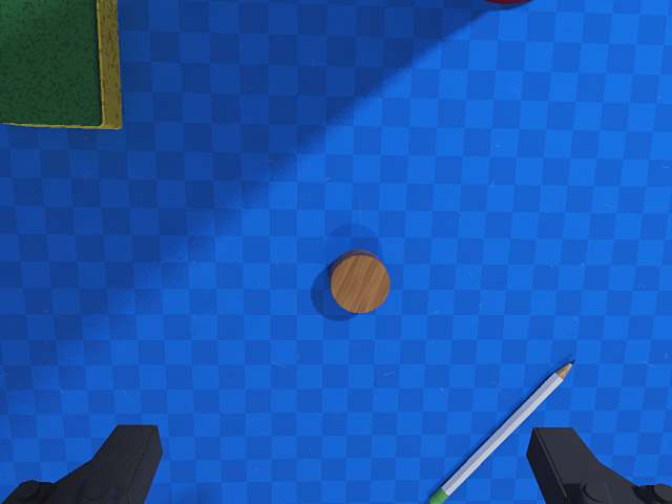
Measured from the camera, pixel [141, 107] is 29.5 cm away.
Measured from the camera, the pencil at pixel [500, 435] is 33.6 cm away.
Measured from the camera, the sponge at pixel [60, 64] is 25.6 cm away.
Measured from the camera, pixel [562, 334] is 33.2 cm away.
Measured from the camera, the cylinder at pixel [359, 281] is 29.9 cm away.
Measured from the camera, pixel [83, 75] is 25.7 cm away.
